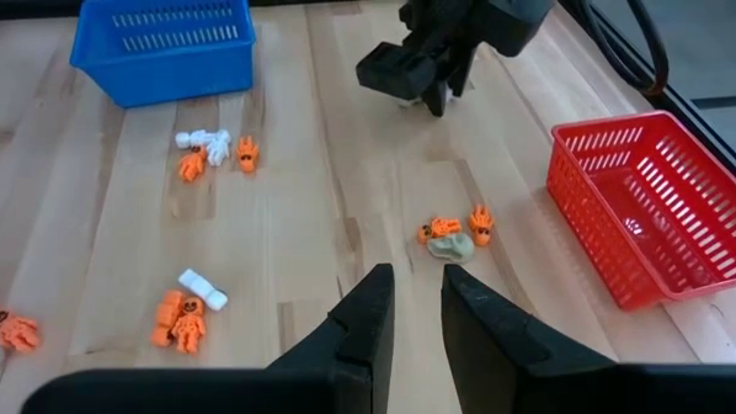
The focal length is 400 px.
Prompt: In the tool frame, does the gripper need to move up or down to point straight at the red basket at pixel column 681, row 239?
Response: down

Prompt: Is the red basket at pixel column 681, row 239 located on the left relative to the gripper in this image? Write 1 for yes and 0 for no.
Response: 0

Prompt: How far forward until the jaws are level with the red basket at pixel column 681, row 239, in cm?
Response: 19.9 cm

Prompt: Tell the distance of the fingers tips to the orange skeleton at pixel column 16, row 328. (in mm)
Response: 283 mm

